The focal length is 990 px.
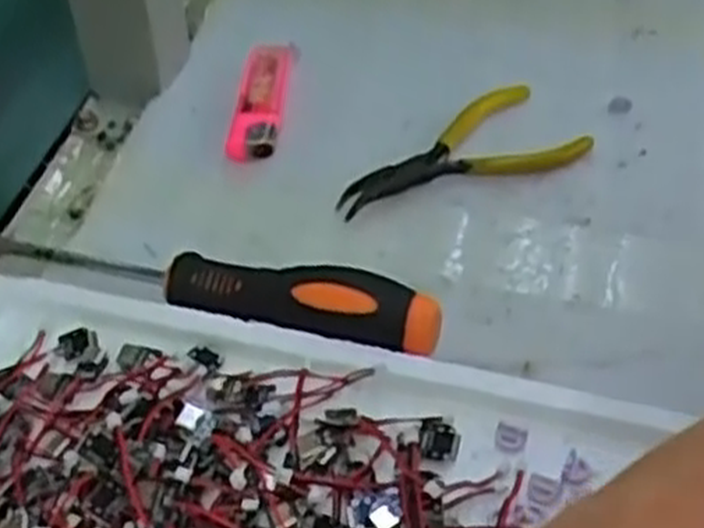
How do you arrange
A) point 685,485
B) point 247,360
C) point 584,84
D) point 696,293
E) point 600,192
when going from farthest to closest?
point 584,84 > point 600,192 > point 696,293 > point 247,360 > point 685,485

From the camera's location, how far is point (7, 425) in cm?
32.6

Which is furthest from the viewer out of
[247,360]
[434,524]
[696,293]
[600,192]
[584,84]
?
[584,84]

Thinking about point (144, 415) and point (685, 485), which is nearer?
point (685, 485)

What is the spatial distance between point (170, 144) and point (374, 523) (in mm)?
223

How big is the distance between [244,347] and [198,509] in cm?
7.0

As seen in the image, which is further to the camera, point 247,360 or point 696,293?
point 696,293

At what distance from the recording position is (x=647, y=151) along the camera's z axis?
44.9 centimetres

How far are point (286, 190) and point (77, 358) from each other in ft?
0.426

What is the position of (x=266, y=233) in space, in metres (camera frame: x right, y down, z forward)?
(-0.036, -0.013, 0.419)

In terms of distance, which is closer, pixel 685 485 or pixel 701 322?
pixel 685 485

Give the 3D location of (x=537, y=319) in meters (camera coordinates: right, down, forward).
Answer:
(0.072, 0.022, 0.381)

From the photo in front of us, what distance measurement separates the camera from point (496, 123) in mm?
482

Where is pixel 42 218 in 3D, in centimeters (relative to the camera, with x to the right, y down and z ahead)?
(-13.5, -2.0, 43.4)

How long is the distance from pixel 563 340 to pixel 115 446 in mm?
170

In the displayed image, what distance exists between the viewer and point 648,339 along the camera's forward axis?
1.213 ft

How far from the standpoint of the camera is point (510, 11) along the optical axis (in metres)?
0.567

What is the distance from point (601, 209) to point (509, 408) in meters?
0.127

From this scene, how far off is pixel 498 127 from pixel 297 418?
0.216m

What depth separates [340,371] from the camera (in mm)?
342

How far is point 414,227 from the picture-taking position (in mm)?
416

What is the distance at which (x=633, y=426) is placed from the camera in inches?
12.59

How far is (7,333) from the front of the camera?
0.361 metres
